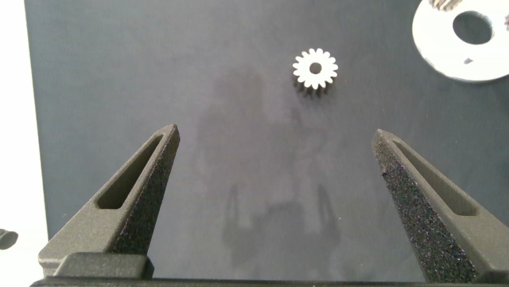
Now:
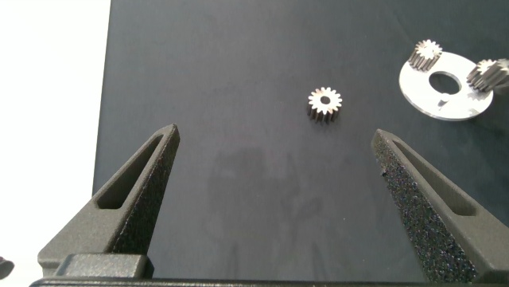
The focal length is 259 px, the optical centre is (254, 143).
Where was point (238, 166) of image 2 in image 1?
[211, 160]
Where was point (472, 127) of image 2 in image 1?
[502, 90]
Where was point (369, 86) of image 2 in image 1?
[373, 39]
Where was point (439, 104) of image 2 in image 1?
[465, 62]
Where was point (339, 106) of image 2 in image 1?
[333, 76]
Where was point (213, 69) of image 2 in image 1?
[169, 28]
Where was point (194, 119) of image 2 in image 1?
[152, 102]
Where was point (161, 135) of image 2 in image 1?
on the gripper
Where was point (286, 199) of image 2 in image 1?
[271, 199]
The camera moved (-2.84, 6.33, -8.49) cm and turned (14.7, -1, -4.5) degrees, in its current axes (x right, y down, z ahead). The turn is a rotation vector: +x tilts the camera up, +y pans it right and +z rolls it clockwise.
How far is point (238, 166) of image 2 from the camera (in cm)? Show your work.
Same point in image 1: (211, 160)
Lens distortion: small
With the camera's turn undone = (211, 160) rotated by (-14.7, 1, 4.5) degrees = (210, 226)
Disparity in y = 226 − 166 = 60 px
Pixels from centre = 226 − 143 = 83 px
Depth = (focal length × move down − pixels from centre × move ahead) ÷ disparity = (259 × 6.33 − 83 × (-8.49)) ÷ 60 = (1639.47 − (-704.67)) ÷ 60 = 2344.14 ÷ 60 = 39.1 cm
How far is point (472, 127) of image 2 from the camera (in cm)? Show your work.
Same point in image 1: (502, 90)
Lens distortion: small
With the camera's turn undone = (502, 90) rotated by (-14.7, 1, 4.5) degrees = (509, 177)
Disparity in y = 177 − 127 = 50 px
Pixels from centre = 177 − 143 = 34 px
Depth = (focal length × move down − pixels from centre × move ahead) ÷ disparity = (259 × 6.33 − 34 × (-8.49)) ÷ 50 = (1639.47 − (-288.66)) ÷ 50 = 1928.13 ÷ 50 = 38.6 cm
